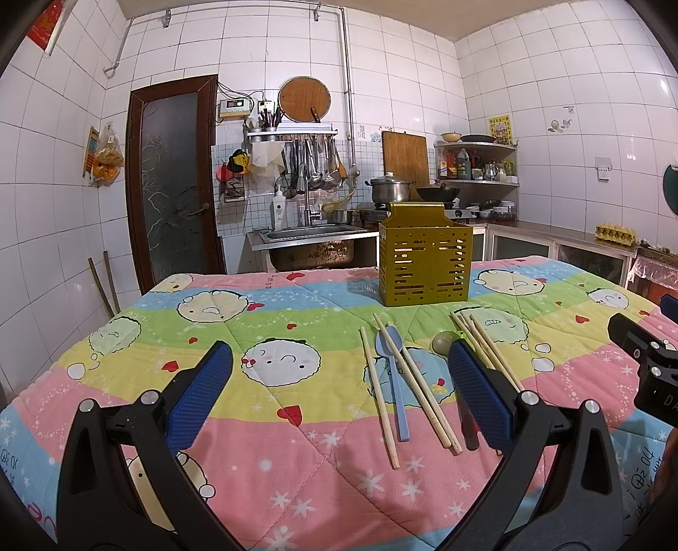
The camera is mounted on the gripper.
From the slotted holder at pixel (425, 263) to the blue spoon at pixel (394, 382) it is 22.4 centimetres.
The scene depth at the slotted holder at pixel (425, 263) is 40.5 centimetres.
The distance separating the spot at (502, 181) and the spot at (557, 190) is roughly 49.5 centimetres.
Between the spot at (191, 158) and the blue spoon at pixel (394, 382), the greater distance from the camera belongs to the spot at (191, 158).
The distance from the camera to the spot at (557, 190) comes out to 143.3 centimetres.
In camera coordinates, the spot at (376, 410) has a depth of 20.4 centimetres.
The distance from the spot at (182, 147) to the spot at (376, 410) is 178.5 centimetres.
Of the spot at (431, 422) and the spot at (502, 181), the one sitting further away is the spot at (502, 181).
